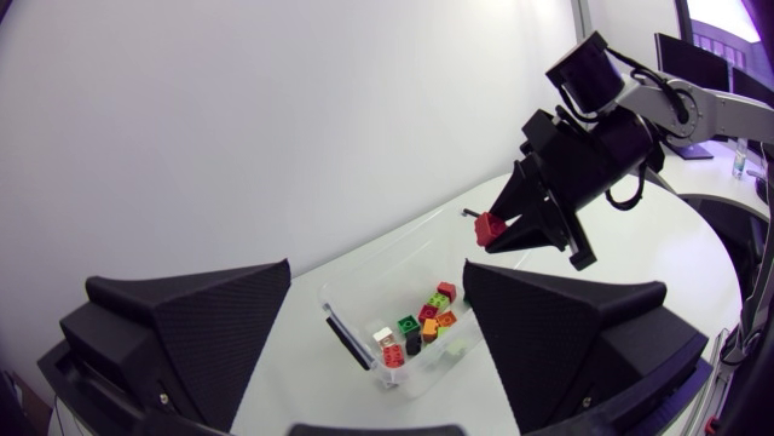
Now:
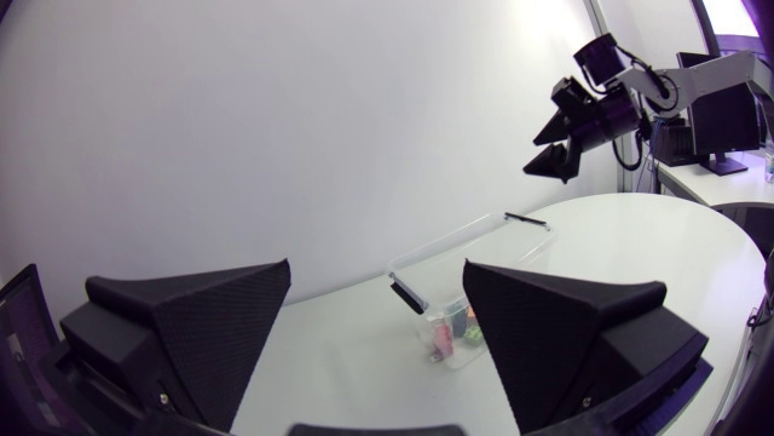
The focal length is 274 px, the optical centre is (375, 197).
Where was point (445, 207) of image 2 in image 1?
[386, 184]
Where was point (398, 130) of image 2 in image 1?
[328, 95]
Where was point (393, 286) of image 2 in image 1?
[328, 320]
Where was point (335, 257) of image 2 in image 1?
[262, 252]
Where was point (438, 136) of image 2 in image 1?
[378, 101]
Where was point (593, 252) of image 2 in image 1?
hidden
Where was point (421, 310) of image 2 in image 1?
[369, 364]
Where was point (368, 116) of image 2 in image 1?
[289, 81]
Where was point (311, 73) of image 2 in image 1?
[217, 31]
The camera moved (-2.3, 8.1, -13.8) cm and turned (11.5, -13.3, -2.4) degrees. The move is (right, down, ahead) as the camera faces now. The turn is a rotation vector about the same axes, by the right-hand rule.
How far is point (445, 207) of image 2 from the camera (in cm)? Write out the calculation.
Match in image 1: (386, 184)
Lens distortion: small
Corrected for the turn = (386, 184) rotated by (-11.5, 13.3, 2.4) degrees = (452, 242)
Shift in y = 242 - 207 = 35 px
Pixels from centre = 242 - 197 = 45 px
Depth = (focal length * move down - pixels from centre * move ahead) / shift = (274 * 8.1 - 45 * (-13.8)) / 35 = (2219.4 - (-621)) / 35 = 2840.4 / 35 = 81.2 cm
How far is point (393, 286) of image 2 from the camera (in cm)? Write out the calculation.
Match in image 1: (328, 320)
Lens distortion: too large to triangulate
Depth: about 44.6 cm
